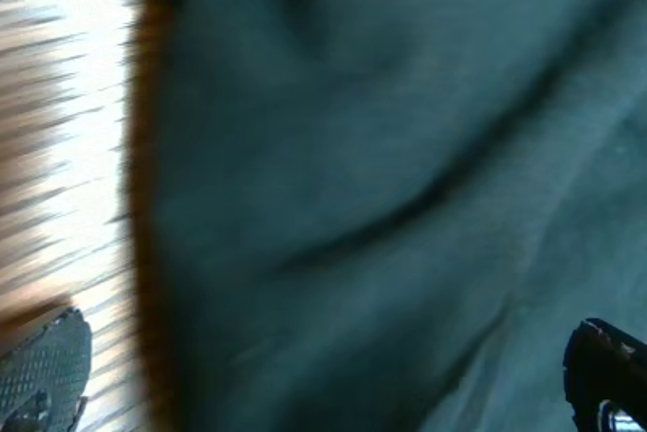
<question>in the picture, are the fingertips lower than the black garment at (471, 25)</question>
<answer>yes</answer>
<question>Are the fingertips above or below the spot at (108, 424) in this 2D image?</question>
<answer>above</answer>
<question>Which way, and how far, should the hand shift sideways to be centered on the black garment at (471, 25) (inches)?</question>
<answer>1.5 to the right</answer>
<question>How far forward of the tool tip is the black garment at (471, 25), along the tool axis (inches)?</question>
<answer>2.9</answer>
